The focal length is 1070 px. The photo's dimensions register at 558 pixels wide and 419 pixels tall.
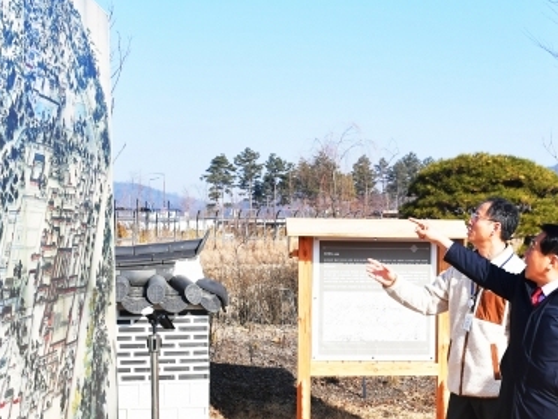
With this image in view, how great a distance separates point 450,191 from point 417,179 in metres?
0.67

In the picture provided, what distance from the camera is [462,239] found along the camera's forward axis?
846 cm

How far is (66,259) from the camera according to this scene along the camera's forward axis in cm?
643

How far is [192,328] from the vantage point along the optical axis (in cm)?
889

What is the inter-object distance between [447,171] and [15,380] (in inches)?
351

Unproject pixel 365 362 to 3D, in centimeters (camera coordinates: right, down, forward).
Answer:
(70, 125, 864)

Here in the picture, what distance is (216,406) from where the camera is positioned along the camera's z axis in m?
10.3

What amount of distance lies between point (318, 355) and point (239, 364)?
346 centimetres

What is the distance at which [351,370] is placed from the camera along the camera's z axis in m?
8.61

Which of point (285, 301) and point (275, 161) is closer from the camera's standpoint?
point (285, 301)

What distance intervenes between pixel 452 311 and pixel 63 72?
8.66ft

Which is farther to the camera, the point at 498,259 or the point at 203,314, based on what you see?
the point at 203,314

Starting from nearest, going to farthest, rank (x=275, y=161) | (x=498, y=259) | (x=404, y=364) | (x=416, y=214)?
(x=498, y=259) → (x=404, y=364) → (x=416, y=214) → (x=275, y=161)

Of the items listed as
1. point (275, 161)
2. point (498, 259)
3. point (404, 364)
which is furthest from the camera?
point (275, 161)

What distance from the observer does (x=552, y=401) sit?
15.9 feet

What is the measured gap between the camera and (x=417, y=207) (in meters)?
13.6

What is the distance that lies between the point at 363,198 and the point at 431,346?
2136 cm

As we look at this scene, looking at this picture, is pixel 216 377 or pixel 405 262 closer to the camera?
pixel 405 262

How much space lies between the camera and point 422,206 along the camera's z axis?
533 inches

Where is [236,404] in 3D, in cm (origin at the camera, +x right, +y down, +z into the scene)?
(-40, 188, 1032)

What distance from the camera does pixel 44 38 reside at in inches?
236

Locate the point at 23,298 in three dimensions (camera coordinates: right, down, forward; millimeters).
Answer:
(-1283, 450, 5535)

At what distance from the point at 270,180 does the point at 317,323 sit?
31.9 m
